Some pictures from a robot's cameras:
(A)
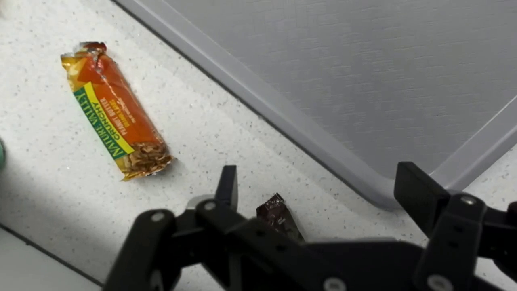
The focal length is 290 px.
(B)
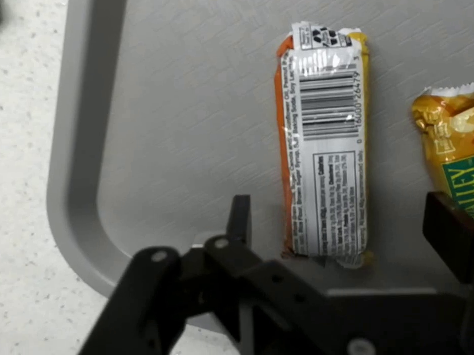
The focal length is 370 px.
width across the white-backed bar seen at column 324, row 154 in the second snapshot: 3.9 cm
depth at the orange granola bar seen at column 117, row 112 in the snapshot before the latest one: 24.6 cm
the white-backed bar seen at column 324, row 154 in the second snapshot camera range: 16.5 cm
